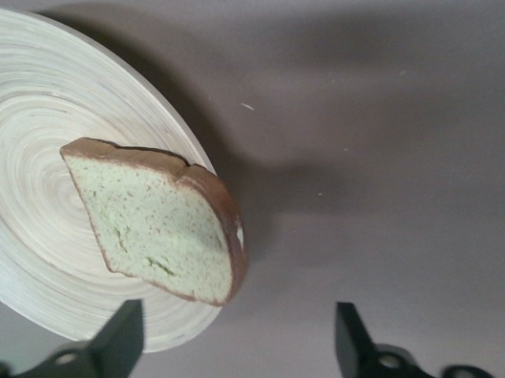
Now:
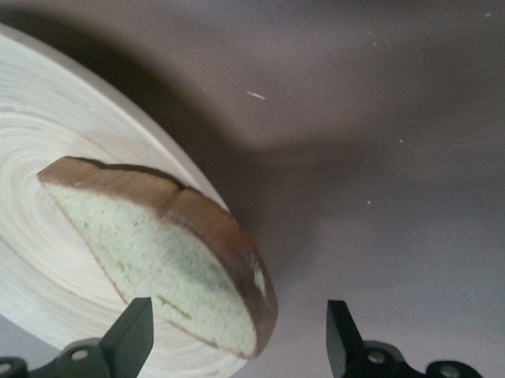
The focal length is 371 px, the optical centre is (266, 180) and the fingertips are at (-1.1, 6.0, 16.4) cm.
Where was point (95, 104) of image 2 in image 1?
[133, 95]
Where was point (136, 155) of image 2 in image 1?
[152, 139]
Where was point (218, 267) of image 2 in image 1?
[213, 220]
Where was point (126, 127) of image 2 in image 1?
[154, 115]
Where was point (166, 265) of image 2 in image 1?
[166, 224]
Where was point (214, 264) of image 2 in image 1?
[211, 218]
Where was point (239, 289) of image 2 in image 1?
[226, 238]
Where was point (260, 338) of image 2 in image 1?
[234, 281]
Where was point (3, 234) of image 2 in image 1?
out of view
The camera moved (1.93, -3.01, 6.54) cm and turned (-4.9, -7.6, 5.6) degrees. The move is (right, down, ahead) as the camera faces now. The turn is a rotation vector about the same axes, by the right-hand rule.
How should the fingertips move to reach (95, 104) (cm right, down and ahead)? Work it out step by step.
Same point in image 1: (133, 95)
Lens distortion: small
Corrected for the turn = (133, 95) rotated by (4.9, 7.6, -5.6) degrees = (175, 76)
Disparity in x = 175 - 95 = 80 px
Pixels from centre = 175 - 266 = -91 px
Depth = (focal length · move right - pixels from centre · move ahead) / disparity = (371 · 1.93 - (-91) · 6.54) / 80 = (716.03 - (-595.14)) / 80 = 1311.17 / 80 = 16.4 cm
Right of the camera = (x - centre x) · depth / focal length = (95 - 266) · 16.4 / 371 = -7.6 cm
Down from the camera = (y - centre y) · depth / focal length = (104 - 180) · 16.4 / 371 = -3.4 cm
From the fingertips = (right, down, depth) - fingertips = (-7.6, -3.4, 16.4) - (-1.1, 6.0, 16.4) = (-6.5, -9.4, 0.0) cm
Between the fingers? no
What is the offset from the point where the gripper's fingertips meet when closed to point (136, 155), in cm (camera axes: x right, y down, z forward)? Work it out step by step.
Same point in image 1: (152, 139)
Lens distortion: small
Corrected for the turn = (152, 139) rotated by (4.9, 7.6, -5.6) degrees = (198, 117)
Disparity in x = 198 - 136 = 62 px
Pixels from centre = 198 - 266 = -68 px
Depth = (focal length · move right - pixels from centre · move ahead) / disparity = (371 · 1.93 - (-68) · 6.54) / 62 = (716.03 - (-444.72)) / 62 = 1160.75 / 62 = 18.7 cm
Right of the camera = (x - centre x) · depth / focal length = (136 - 266) · 18.7 / 371 = -6.6 cm
Down from the camera = (y - centre y) · depth / focal length = (155 - 180) · 18.7 / 371 = -1.3 cm
From the fingertips = (right, down, depth) - fingertips = (-6.6, -1.3, 18.7) - (-1.1, 6.0, 16.4) = (-5.5, -7.3, 2.3) cm
Between the fingers? no
